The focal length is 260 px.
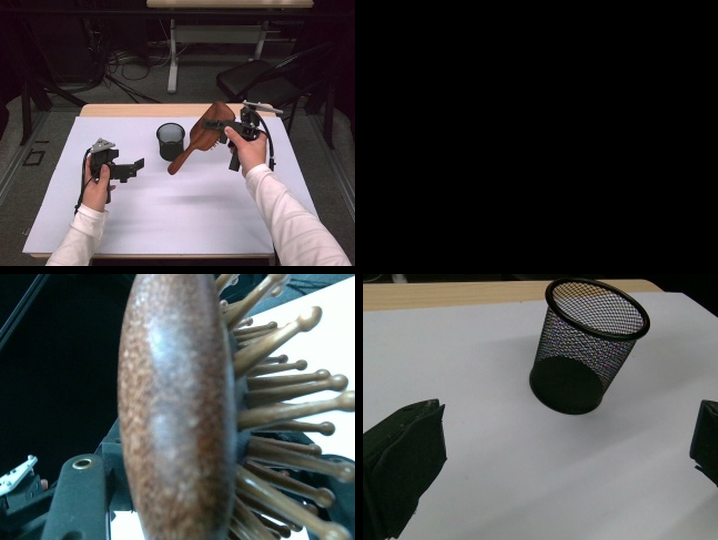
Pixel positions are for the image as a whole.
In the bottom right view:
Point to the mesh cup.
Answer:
(588, 343)

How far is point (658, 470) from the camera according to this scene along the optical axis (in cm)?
23.7

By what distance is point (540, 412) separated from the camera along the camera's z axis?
25.2 centimetres

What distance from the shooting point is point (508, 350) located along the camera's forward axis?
0.30 metres

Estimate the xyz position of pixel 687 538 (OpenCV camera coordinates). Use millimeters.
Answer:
(120, 108, 201)

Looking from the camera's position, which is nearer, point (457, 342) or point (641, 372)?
point (457, 342)

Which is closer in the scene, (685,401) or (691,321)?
(685,401)

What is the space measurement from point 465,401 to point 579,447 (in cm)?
11.5

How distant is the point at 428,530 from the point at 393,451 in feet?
0.43

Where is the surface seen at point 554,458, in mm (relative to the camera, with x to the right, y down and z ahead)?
(13, 45, 223)

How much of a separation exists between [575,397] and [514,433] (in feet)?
0.22

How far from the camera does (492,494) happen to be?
0.19 metres

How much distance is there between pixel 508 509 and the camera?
189 mm

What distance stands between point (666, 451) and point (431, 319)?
30.5 centimetres

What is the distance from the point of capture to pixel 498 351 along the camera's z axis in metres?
0.30

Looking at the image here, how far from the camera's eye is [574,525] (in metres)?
0.19

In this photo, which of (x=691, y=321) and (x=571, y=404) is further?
(x=691, y=321)

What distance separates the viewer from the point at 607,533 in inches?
7.52
